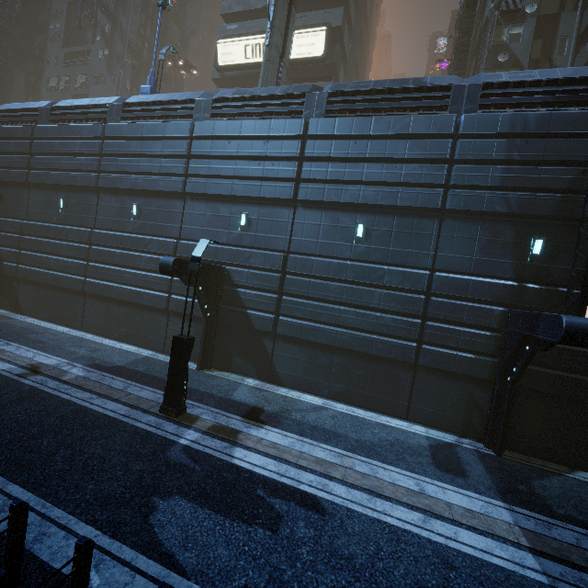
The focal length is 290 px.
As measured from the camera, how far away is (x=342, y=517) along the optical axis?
616cm

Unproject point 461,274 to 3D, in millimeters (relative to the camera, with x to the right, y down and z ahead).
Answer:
(6434, -758, 11281)

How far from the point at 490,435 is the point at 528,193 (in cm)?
858

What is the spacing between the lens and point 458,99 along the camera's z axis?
1139cm

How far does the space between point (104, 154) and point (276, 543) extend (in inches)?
775

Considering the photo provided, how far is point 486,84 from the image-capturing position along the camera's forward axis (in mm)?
11148

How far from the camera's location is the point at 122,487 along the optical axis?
19.8ft

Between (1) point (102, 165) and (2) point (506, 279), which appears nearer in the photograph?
(2) point (506, 279)

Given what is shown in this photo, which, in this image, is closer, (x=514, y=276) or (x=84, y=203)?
(x=514, y=276)

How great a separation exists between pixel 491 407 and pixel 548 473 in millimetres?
2273

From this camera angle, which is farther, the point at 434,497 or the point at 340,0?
the point at 340,0

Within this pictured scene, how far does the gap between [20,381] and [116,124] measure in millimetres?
13901

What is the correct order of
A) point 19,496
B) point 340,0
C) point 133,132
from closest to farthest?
point 19,496 < point 133,132 < point 340,0

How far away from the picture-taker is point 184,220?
49.3ft

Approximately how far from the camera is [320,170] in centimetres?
1262

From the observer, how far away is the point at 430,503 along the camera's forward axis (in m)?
7.01

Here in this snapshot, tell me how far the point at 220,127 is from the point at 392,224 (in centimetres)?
945

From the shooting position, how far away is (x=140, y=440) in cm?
770

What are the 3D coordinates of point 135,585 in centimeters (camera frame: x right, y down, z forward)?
(-230, 424, 427)

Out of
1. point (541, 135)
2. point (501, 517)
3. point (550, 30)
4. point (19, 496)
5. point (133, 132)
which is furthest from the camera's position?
point (550, 30)

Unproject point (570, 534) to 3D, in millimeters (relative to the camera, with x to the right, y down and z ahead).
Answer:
(6313, 5494, 6723)

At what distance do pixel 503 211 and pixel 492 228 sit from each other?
623 mm

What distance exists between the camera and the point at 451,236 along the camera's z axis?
36.8 feet
